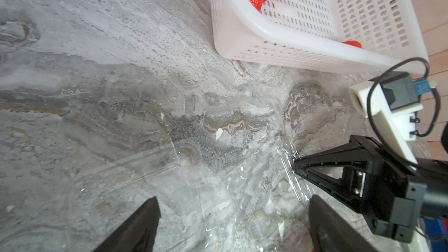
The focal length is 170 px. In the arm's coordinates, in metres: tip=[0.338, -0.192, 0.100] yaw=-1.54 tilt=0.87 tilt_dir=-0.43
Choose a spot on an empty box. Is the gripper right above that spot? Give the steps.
Empty box: pixel (205, 188)
Going straight down, the gripper lands at: (192, 184)
Offset right in the image ≈ 0.013 m
Offset up in the image ≈ -0.004 m
Image right, in the arm's axes = (cos(yaw), sin(yaw)) = (cos(-1.54), sin(-1.54)) = (0.031, -1.000)
Image up, in the arm's axes = (-sin(yaw), cos(yaw)) = (1.000, 0.031)
Move = offset right * image right + offset up * image up = 0.013 * (0.031, -1.000) + (-0.004) * (1.000, 0.031) = (-0.004, -0.013) m
Target = tip + move = (0.338, -0.192) + (-0.004, -0.013) = (0.334, -0.205) m
Distance to move = sqrt((-0.004)^2 + (-0.013)^2) = 0.014 m
Lined up (within 0.02 m)? 0.014 < 0.02, so yes
